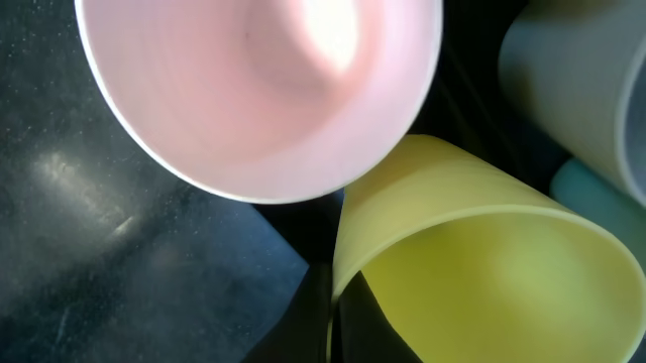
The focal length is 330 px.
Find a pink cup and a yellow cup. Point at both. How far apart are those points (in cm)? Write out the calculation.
Pink cup: pixel (263, 91), depth ≈ 13.7 cm
Yellow cup: pixel (508, 283), depth ≈ 12.2 cm
Gap across the image ≈ 12.1 cm
Depth gap = 13.7 − 12.2 = 1.5 cm
Total distance = √(gap across the image² + depth gap²) = √(12.1² + 1.5²) = 12.2 cm
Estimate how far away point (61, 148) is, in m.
0.175
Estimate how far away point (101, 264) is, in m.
0.204
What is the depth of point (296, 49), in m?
0.147
